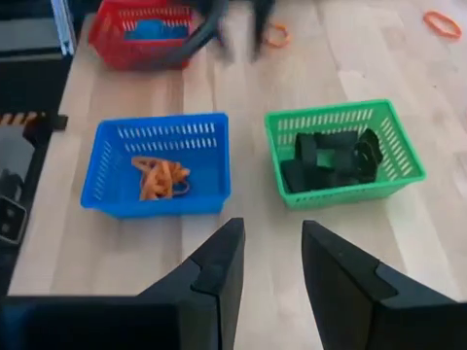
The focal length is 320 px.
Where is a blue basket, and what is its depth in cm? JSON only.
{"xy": [184, 139], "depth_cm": 39.5}
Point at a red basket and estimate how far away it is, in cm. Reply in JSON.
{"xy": [124, 52], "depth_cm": 46.1}
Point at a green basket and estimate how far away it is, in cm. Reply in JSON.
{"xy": [329, 120], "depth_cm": 38.2}
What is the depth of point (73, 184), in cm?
39.5
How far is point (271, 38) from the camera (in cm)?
52.3
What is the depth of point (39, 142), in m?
0.43
